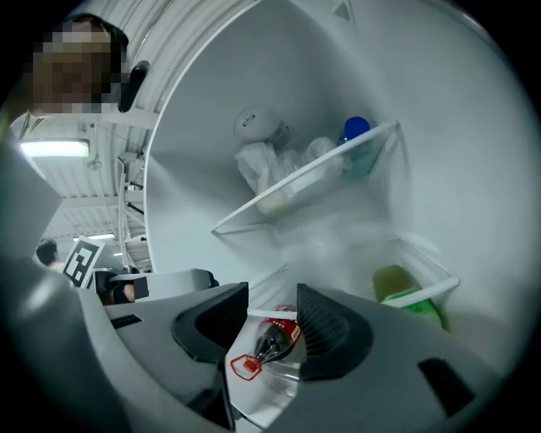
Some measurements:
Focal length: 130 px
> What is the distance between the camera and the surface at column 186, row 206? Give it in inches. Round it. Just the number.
11
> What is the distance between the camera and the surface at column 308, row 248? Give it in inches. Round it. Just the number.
18
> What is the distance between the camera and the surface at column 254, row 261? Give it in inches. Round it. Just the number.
15
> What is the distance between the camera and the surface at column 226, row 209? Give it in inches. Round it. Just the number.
15
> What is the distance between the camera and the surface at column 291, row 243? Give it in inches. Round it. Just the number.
19
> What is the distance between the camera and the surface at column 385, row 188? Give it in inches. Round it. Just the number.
10
